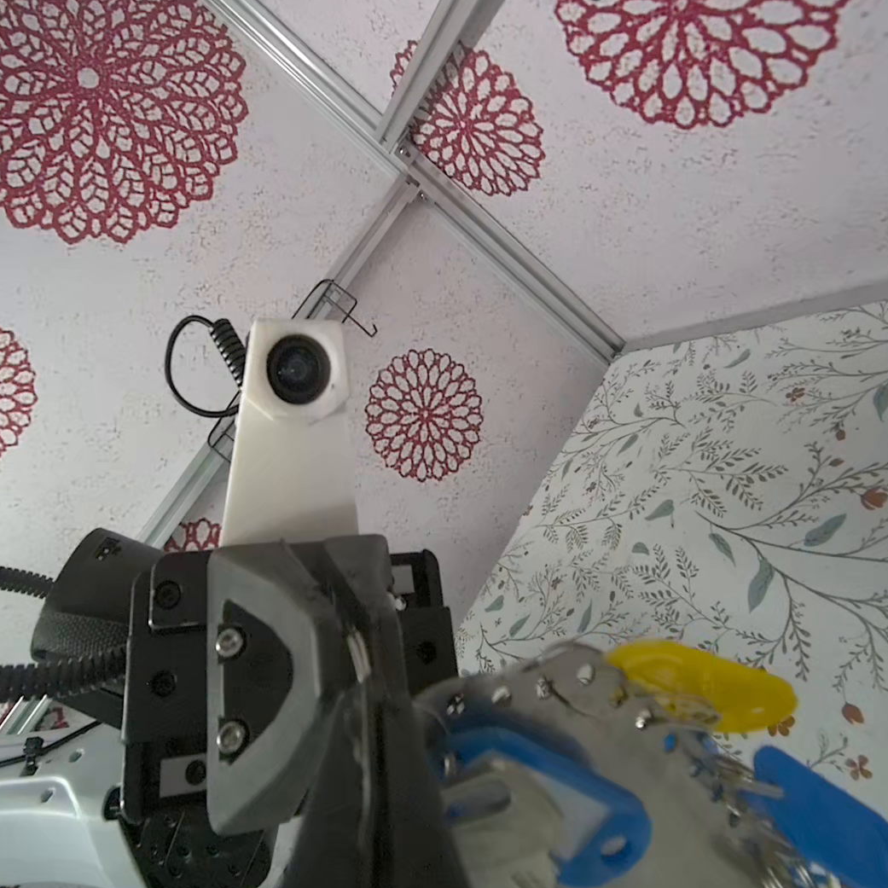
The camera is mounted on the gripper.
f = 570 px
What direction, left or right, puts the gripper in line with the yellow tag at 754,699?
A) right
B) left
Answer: A
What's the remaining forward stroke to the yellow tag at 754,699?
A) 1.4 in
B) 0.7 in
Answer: B
